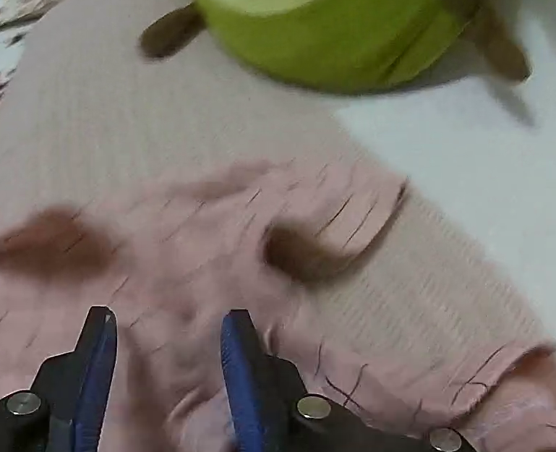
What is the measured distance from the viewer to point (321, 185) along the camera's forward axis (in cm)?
19.9

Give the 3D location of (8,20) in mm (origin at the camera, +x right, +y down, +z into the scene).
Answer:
(-387, -312, 522)

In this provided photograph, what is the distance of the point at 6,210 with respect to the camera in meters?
0.219

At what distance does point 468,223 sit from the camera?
190 mm

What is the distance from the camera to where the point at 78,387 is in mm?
80

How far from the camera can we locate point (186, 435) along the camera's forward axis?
0.120 m

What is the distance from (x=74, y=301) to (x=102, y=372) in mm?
67

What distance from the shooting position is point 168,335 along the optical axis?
0.134 meters

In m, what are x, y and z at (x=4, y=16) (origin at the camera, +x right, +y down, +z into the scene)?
(-0.393, -0.320, 0.520)

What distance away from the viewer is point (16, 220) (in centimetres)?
21.1

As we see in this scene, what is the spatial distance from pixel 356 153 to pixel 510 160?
8.9 cm

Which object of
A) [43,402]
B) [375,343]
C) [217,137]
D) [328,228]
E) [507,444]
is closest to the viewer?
[43,402]

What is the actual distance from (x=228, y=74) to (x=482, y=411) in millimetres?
263

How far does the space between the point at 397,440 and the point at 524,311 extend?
0.335 feet

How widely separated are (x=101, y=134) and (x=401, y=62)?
0.193m

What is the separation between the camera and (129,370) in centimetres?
13.0

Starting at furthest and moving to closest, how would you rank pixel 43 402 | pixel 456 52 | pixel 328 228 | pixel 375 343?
pixel 456 52, pixel 328 228, pixel 375 343, pixel 43 402

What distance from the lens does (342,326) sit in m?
0.150

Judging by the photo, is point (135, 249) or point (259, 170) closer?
point (135, 249)

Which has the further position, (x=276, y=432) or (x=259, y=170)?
(x=259, y=170)

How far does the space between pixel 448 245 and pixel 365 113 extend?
0.367ft

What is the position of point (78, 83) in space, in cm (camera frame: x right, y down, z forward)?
(-14.4, -10.7, 29.4)
